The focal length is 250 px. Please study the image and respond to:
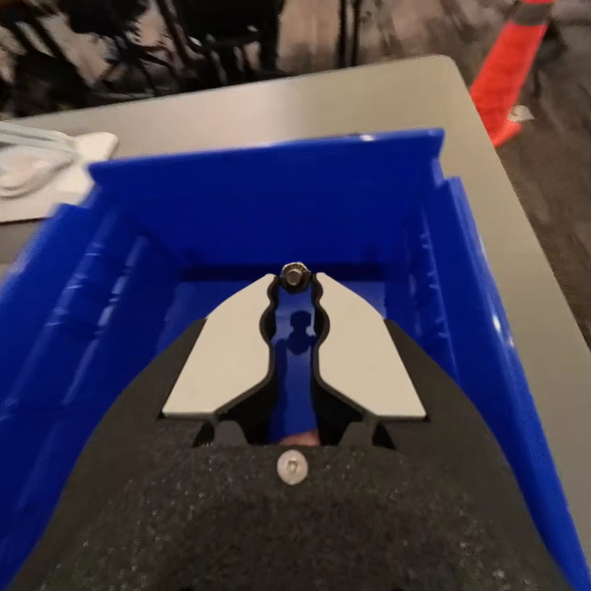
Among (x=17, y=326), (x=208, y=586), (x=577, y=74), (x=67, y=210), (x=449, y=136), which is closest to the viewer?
(x=208, y=586)

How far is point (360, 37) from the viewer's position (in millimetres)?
1942

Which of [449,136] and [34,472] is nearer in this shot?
[34,472]

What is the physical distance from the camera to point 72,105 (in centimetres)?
203.5

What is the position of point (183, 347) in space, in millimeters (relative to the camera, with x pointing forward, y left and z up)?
(81, 37, -17)

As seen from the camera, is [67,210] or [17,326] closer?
[17,326]

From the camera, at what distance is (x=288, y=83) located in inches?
14.59

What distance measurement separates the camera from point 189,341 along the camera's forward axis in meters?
0.08

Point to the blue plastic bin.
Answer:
(255, 191)

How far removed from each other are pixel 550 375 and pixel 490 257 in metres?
0.09

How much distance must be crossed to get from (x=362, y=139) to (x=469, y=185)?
17.0cm

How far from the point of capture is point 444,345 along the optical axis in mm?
104

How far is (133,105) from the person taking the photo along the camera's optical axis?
0.41m

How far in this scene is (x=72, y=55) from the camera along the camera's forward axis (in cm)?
259.9

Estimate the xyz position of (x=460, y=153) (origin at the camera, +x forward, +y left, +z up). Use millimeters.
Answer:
(255, -170, 146)

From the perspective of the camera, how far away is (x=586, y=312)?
84.6 centimetres

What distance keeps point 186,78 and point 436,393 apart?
235.8 centimetres

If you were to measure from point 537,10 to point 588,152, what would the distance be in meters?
0.66
